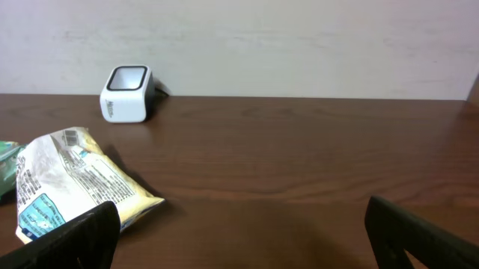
how far in front of the tool tip is the white barcode scanner at <127, 96>, along the approach
(in mm) No need to be exact. Just the number.
381
Side offset from my fingertips to the white barcode scanner at <127, 96> (mm)? No need to be exact. Just the number. Count right as positive.
-214
